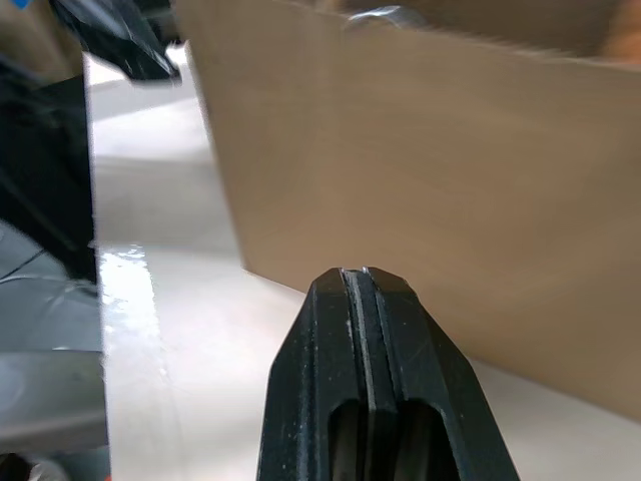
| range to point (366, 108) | 11 centimetres |
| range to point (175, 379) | 18 centimetres |
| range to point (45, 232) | 86 centimetres |
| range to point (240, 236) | 19 centimetres |
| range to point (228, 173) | 15 centimetres |
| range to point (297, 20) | 10 centimetres |
